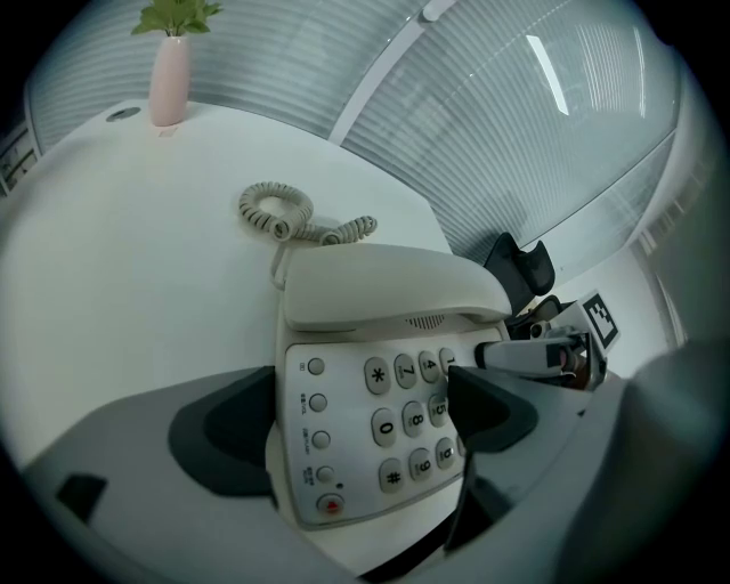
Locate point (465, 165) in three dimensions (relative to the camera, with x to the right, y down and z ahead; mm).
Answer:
(296, -372, 404)

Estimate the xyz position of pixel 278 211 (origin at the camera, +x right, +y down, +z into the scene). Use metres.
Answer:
(-0.089, -0.080, 0.155)

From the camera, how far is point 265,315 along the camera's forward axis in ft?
0.38

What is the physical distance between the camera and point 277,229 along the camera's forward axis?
134 mm

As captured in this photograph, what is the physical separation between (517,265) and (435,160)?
0.70 meters

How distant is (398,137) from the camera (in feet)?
1.10

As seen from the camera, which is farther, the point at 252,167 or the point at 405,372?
the point at 252,167

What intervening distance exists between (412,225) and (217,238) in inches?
11.71

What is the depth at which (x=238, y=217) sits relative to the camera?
0.426ft

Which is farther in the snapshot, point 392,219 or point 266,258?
point 392,219

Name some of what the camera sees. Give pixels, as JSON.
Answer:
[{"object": "keypad", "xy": [398, 423]}, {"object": "handset", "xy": [387, 290]}]

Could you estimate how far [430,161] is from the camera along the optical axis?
1.303ft

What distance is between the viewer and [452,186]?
47.3 centimetres

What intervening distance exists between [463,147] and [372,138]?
0.832ft

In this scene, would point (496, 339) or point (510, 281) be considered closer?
point (496, 339)

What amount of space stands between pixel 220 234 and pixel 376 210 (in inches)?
8.53

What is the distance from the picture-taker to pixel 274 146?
19.3cm

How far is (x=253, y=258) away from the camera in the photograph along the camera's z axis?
12.6 centimetres
